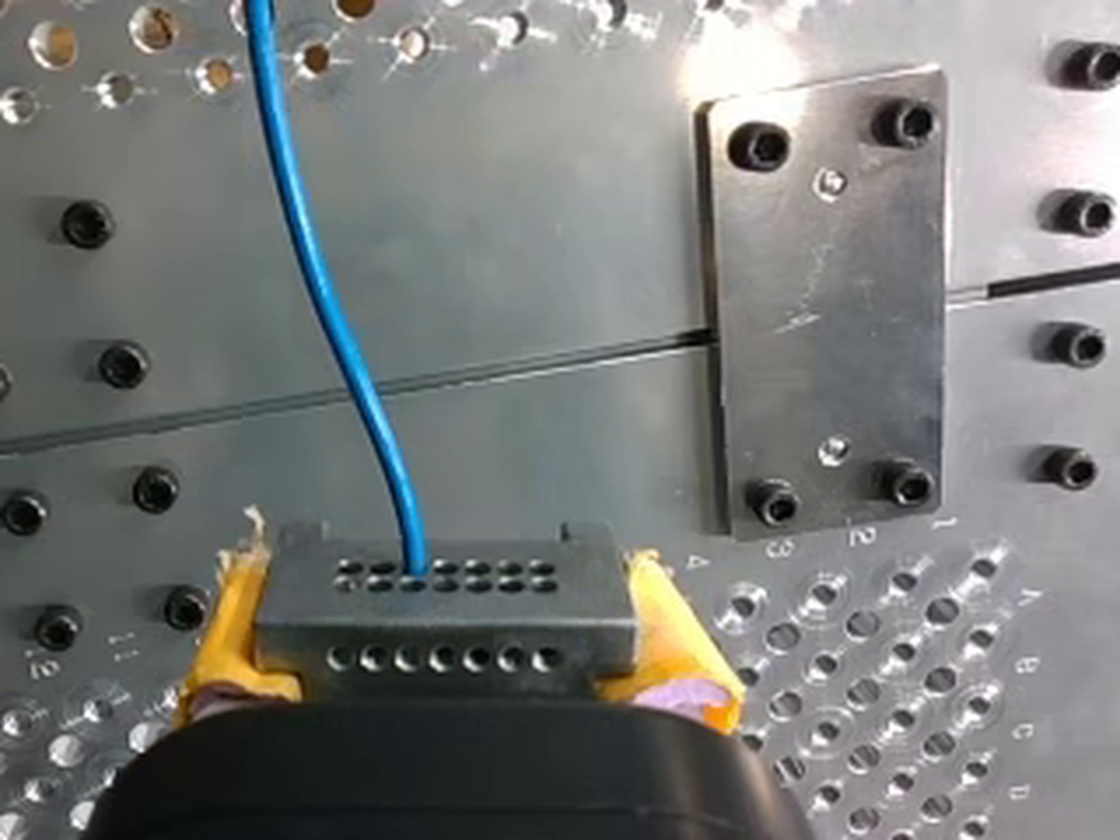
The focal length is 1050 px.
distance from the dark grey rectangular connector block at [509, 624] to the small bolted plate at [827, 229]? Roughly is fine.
I get 6 in.

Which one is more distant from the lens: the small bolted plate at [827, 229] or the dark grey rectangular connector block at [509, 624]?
That would be the small bolted plate.

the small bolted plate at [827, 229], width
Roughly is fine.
I'd put it at 2 in.

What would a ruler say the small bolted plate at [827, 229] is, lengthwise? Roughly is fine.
It measures roughly 4 in.

